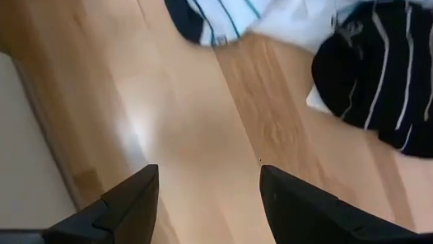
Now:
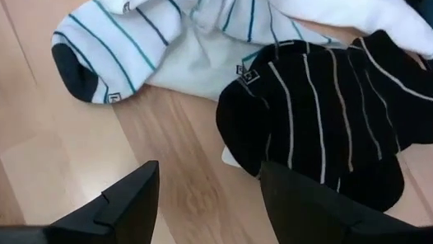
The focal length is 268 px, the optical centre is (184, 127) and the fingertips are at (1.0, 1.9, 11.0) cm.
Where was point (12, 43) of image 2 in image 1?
out of view
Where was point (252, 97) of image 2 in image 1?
[351, 47]
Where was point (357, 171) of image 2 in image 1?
[432, 120]
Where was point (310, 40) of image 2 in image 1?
out of view
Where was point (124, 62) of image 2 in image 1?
[229, 8]
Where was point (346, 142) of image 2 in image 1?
[428, 93]
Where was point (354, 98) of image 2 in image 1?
out of view
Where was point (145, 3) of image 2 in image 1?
out of view
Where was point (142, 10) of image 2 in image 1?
out of view
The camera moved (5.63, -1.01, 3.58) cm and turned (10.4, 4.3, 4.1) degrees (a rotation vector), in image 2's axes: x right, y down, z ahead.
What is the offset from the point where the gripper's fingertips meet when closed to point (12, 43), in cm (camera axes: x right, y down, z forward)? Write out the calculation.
Same point in image 1: out of view, so can't triangulate
Estimated depth ≈ 19.8 cm
Right of the camera ≈ -12.9 cm
Down from the camera ≈ -6.3 cm
From the fingertips = (right, down, depth) - fingertips = (-12.9, -6.3, 19.8) - (1.0, 1.9, 11.0) = (-13.9, -8.2, 8.8) cm
Is that point where the fingertips would close? no
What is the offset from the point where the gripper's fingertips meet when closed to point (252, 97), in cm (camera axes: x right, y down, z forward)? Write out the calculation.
Same point in image 1: (351, 47)
Lens distortion: small
Without the rotation = (351, 47) rotated by (-10.4, -4.3, -4.1) degrees = (315, 90)
Shift in x = 315 - 252 = 63 px
Pixels from centre = 315 - 184 = 131 px
Depth = (focal length × move right - pixels from centre × move ahead) / shift = (268 × 5.63 - 131 × 3.58) / 63 = (1508.84 - 468.98) / 63 = 1039.86 / 63 = 16.5 cm
Right of the camera = (x - centre x) × depth / focal length = (252 - 184) × 16.5 / 268 = 4.2 cm
Down from the camera = (y - centre y) × depth / focal length = (97 - 127) × 16.5 / 268 = -1.8 cm
From the fingertips = (right, down, depth) - fingertips = (4.2, -1.8, 16.5) - (1.0, 1.9, 11.0) = (3.2, -3.7, 5.5) cm
Is that point where the fingertips would close? no
